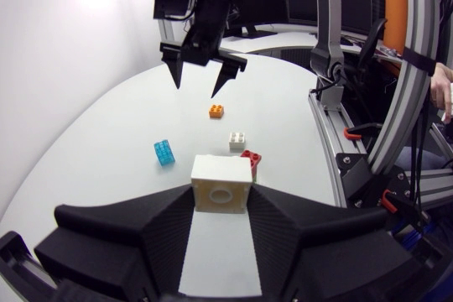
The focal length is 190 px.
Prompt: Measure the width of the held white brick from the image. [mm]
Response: 30 mm.

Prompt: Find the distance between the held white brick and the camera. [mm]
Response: 94 mm.

